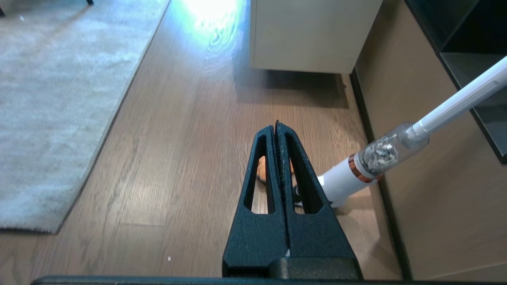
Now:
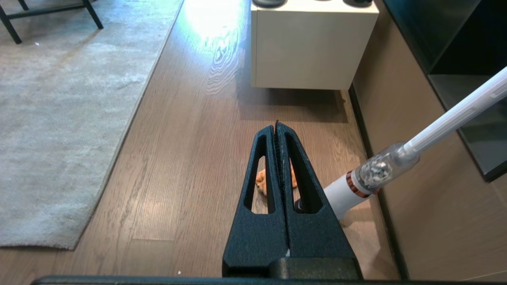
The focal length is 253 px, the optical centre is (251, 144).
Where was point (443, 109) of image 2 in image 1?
[456, 87]
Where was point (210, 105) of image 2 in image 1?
[206, 87]
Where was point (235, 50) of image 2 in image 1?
[233, 31]
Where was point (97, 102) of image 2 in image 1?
[85, 81]
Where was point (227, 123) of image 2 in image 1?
[223, 106]
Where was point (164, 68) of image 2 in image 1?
[158, 48]
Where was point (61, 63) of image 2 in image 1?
[48, 39]
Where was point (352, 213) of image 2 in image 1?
[351, 200]
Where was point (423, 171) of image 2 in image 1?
[430, 155]
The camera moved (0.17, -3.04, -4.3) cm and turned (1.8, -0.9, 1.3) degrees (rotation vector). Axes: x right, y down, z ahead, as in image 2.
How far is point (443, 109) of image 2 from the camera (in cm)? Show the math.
In image 1: (456, 87)
Lens distortion: too large to triangulate
Depth ≈ 55.1 cm
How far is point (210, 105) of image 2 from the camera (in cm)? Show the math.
In image 1: (206, 87)
Lens distortion: small
Corrected for the turn = (206, 87) rotated by (-1.8, 0.9, -1.3) degrees = (209, 96)
Parallax in y = 96 - 105 = -9 px, too small to triangulate
Depth ≈ 108.5 cm
